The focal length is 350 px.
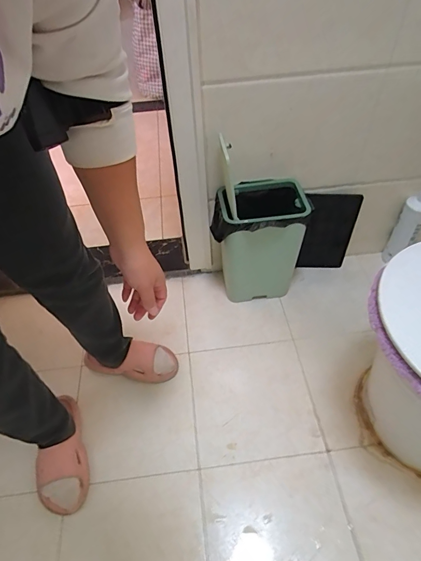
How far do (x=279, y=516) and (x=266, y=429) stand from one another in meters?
0.173

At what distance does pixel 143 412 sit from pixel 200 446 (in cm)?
17.0

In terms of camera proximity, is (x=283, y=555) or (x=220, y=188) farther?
(x=220, y=188)

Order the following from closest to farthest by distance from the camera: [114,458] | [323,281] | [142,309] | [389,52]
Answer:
[142,309]
[389,52]
[114,458]
[323,281]

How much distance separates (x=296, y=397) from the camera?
2.913 ft

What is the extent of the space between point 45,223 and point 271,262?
0.555 metres

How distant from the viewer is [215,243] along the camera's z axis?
1.064m

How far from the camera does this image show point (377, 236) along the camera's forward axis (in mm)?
1131

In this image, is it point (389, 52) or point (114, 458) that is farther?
point (114, 458)

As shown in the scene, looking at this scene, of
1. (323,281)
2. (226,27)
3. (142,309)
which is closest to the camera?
(142,309)

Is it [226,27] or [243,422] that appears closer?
[226,27]

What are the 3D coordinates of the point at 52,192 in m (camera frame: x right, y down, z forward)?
(-0.268, -0.150, 0.601)

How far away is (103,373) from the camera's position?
37.15 inches

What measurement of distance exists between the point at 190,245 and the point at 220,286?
0.551 feet

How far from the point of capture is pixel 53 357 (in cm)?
98.7

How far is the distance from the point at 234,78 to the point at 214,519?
3.012 ft

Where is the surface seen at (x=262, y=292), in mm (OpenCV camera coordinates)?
(150, 34, 1021)

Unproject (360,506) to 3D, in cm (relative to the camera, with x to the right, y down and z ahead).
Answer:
(31.0, 46.8, 73.5)

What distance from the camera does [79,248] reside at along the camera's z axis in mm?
637

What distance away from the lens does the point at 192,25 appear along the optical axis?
25.52 inches

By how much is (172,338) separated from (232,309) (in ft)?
0.649

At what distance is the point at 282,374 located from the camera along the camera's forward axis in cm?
93.0

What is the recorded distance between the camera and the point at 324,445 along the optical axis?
0.823 metres
